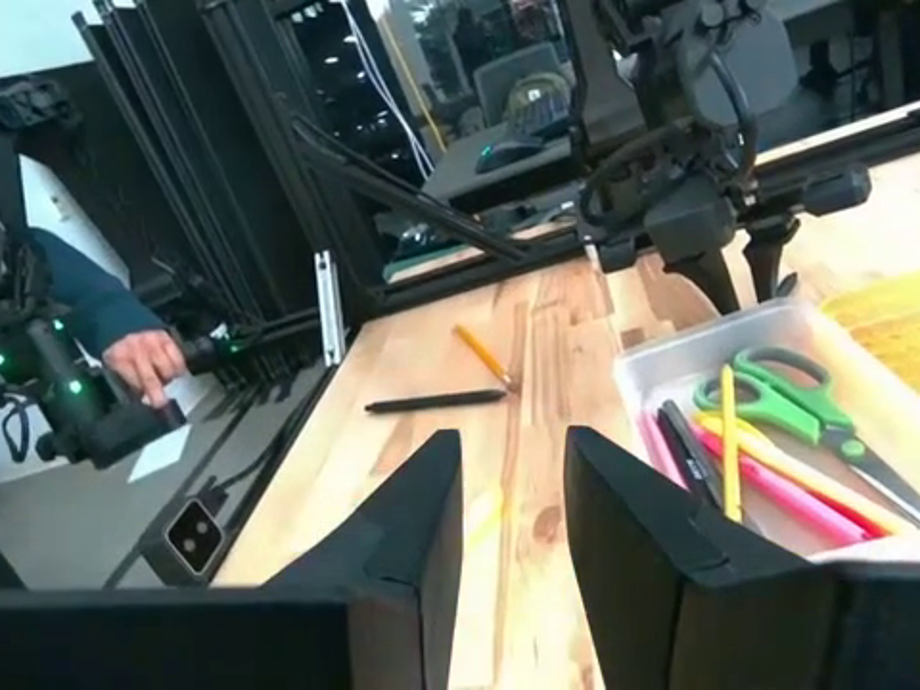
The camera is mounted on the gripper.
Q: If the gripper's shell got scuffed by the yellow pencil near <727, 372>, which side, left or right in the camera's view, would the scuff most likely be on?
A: right
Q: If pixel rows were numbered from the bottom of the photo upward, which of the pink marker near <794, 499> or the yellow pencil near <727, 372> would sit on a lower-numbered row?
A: the pink marker
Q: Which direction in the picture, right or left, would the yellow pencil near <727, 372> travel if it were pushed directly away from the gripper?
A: right
